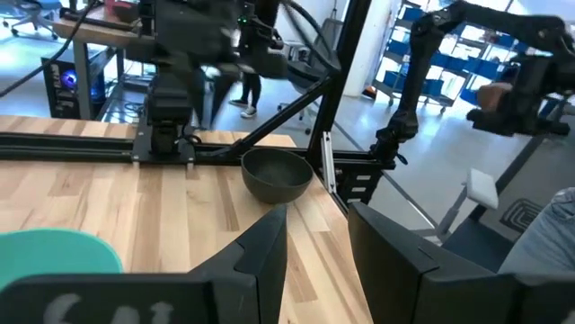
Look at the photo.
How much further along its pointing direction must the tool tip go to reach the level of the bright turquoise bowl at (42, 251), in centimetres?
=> 9.1
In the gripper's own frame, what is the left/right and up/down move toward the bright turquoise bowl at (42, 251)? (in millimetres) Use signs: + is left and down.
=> (+204, +84)
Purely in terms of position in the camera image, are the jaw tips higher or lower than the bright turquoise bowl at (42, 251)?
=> higher
